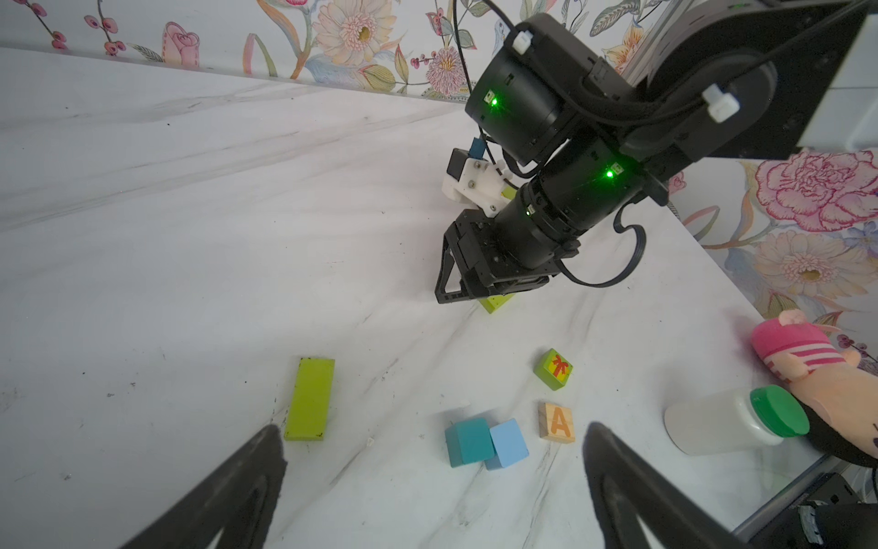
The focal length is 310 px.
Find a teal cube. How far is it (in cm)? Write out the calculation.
Pixel: (468, 435)
Edge pixels: (448, 446), (491, 437)
Span in pixels = √((491 - 448)² + (446 - 437)²) = 44 px
Actual span ≈ 3.8 cm
Depth = focal length × actual span / span in pixels = 310 × 3.8 / 44 = 26.8 cm
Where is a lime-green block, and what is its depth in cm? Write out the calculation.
Pixel: (309, 408)
Edge pixels: (293, 396), (328, 403)
Span in pixels = √((328 - 293)² + (403 - 396)²) = 36 px
Actual span ≈ 2.9 cm
Depth = focal length × actual span / span in pixels = 310 × 2.9 / 36 = 25.0 cm
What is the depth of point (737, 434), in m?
0.295
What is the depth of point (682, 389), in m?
0.394
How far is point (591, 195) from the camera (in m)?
0.204
